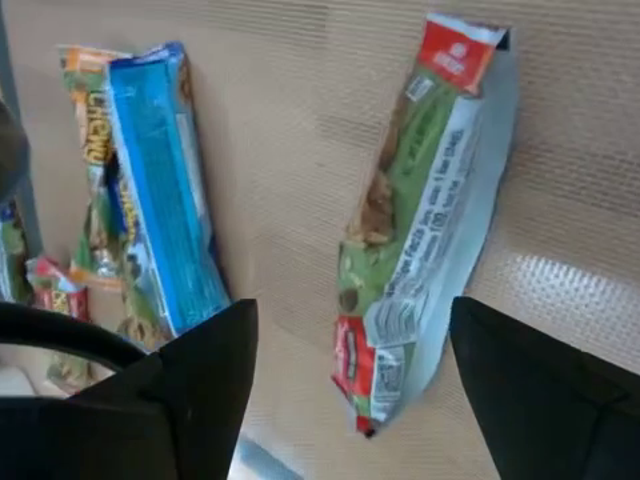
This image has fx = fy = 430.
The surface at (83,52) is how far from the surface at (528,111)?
Roughly 0.188 m in a straight line.
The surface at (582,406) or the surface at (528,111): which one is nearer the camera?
the surface at (582,406)
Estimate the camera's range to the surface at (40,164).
0.291 m or so.
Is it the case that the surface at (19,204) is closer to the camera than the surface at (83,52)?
Nope
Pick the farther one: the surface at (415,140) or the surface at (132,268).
Farther: the surface at (132,268)
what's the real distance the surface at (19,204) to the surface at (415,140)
0.337 m or so.
